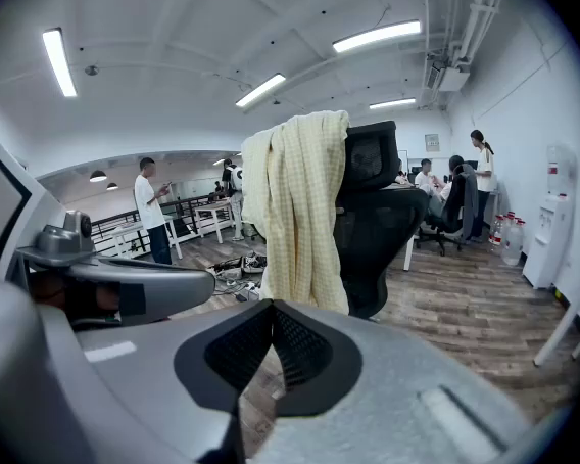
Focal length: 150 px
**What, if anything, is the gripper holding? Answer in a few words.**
Nothing, as far as visible

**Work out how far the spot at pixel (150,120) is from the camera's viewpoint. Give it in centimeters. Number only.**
188.9

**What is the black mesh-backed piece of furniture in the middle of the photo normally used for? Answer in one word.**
Sitting

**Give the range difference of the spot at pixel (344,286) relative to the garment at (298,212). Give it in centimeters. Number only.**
35.1

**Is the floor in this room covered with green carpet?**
No, the floor has a wood-plank look in brownish-grey tones.

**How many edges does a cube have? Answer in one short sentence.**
A cube has twelve edges.

